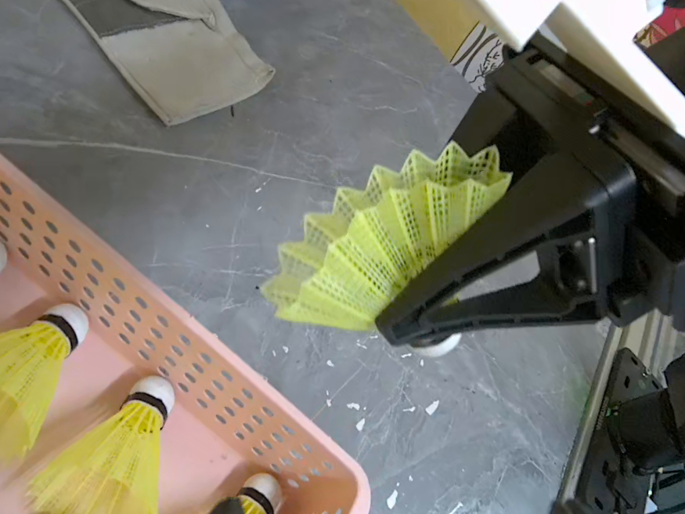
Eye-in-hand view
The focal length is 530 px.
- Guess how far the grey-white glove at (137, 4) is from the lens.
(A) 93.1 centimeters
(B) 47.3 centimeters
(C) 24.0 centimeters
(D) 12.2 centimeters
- B
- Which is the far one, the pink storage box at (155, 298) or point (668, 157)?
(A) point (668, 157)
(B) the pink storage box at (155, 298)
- B
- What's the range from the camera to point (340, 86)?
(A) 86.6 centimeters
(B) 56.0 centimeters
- B
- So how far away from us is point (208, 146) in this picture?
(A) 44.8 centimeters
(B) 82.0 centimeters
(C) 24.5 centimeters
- A
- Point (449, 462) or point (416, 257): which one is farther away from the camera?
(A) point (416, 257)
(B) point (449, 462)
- B
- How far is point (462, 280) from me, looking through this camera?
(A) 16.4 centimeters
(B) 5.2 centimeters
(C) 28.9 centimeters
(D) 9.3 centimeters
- A
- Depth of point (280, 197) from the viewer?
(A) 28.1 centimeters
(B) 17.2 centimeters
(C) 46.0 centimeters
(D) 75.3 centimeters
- C
